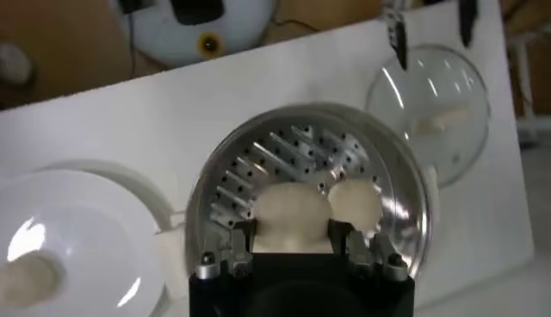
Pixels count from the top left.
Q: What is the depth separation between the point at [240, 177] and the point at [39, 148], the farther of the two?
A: 3.2 inches
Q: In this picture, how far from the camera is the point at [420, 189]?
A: 13.8 inches
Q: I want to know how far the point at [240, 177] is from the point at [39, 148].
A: 13.9 inches
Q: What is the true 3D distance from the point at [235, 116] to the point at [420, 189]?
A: 12.6 inches
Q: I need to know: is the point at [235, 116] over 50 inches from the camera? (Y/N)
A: N
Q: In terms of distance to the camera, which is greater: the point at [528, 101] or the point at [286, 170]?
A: the point at [528, 101]
